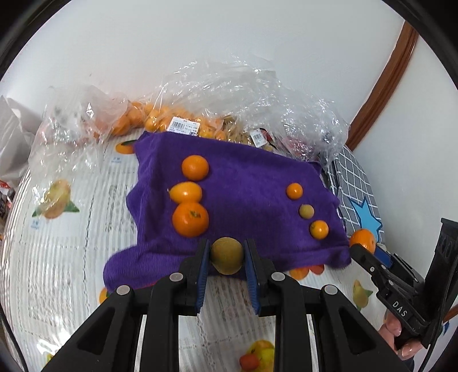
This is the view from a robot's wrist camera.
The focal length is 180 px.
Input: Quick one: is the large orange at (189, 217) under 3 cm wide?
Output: No.
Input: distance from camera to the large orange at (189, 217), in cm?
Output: 18.8 cm.
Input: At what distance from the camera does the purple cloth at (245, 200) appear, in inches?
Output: 10.9 in.
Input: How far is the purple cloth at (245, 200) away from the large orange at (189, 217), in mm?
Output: 114 mm.
